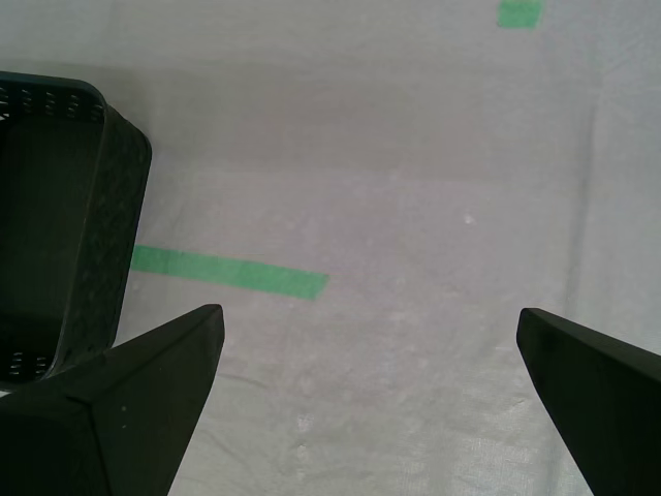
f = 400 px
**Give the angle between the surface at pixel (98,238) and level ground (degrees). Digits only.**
84

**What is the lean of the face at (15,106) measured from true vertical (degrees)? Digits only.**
5

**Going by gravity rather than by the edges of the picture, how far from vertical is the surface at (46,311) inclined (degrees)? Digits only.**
89

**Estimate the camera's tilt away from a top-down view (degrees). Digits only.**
9

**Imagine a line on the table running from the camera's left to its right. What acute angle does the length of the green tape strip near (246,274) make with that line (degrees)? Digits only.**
9

